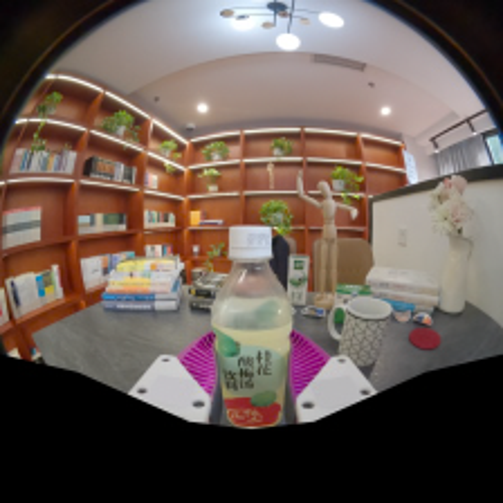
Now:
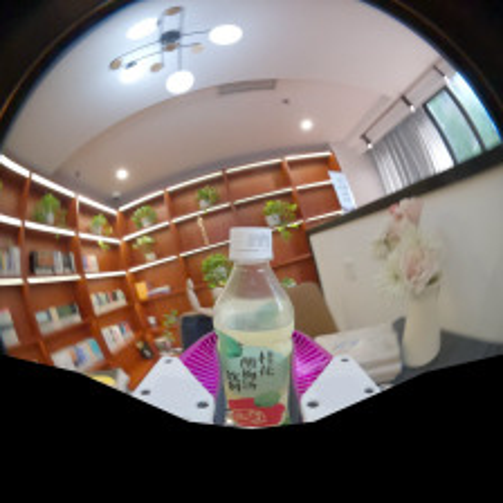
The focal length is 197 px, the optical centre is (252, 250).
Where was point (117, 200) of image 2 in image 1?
[191, 132]
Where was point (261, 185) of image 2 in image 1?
[334, 151]
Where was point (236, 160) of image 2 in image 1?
[316, 122]
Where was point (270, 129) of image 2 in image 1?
[353, 103]
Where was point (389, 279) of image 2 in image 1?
[439, 218]
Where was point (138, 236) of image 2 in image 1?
[205, 167]
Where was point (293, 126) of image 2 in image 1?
[373, 109]
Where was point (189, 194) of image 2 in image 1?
[265, 141]
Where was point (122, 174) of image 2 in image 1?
[202, 108]
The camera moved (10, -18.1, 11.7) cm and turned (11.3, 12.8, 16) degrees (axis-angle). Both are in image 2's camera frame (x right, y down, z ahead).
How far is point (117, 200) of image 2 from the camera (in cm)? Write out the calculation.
Match in image 1: (191, 132)
Lens distortion: too large to triangulate
Depth by eye ≈ 230.9 cm
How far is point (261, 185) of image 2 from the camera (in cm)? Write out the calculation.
Match in image 1: (334, 151)
Lens distortion: too large to triangulate
Depth by eye ≈ 257.6 cm
